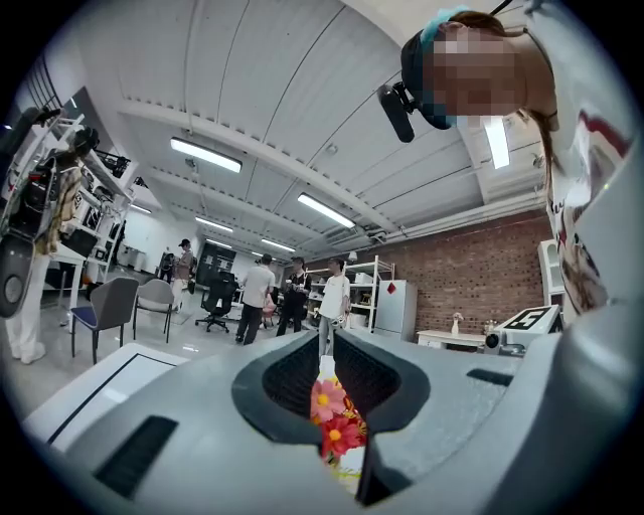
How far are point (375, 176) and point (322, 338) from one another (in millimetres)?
2677

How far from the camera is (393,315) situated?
2.316 meters

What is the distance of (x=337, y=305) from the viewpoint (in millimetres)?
2174

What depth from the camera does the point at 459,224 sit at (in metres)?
2.162

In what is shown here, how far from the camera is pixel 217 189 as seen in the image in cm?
307.3

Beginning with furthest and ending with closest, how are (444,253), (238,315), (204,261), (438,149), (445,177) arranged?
(204,261), (238,315), (444,253), (445,177), (438,149)

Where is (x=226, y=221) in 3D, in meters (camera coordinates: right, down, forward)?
(-3.519, -1.239, 4.881)

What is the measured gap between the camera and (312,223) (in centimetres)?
416.9

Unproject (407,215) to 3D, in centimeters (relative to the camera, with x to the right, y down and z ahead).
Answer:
(176.4, -86.3, 296.8)

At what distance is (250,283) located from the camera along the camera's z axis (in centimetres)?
224.0

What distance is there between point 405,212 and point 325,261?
132.80 inches

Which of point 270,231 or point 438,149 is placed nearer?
point 438,149

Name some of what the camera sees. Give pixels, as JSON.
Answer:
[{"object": "flower pot", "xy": [348, 466]}]

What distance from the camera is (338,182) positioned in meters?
2.495

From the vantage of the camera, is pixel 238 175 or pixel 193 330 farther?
pixel 238 175

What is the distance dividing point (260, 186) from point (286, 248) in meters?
2.678

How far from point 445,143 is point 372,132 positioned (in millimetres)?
934

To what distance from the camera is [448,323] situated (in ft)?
6.659
